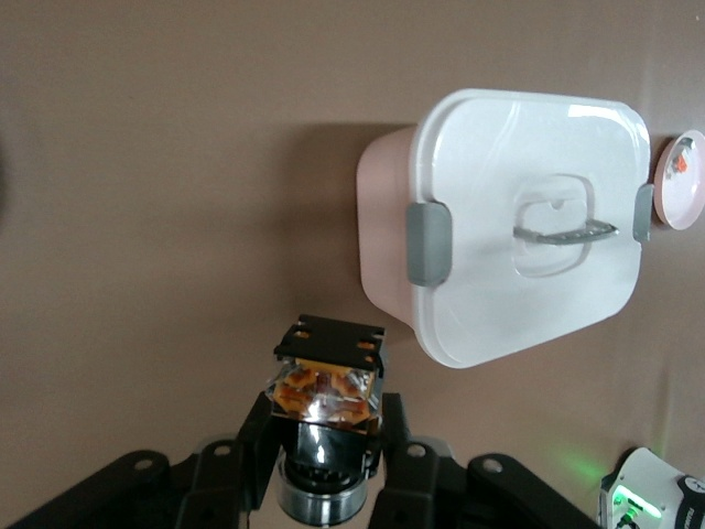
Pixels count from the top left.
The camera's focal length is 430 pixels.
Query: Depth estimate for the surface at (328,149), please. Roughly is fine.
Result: 44 centimeters
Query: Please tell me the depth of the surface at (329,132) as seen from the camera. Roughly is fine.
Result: 44 centimeters
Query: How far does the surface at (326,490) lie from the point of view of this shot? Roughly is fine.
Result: 13 centimeters
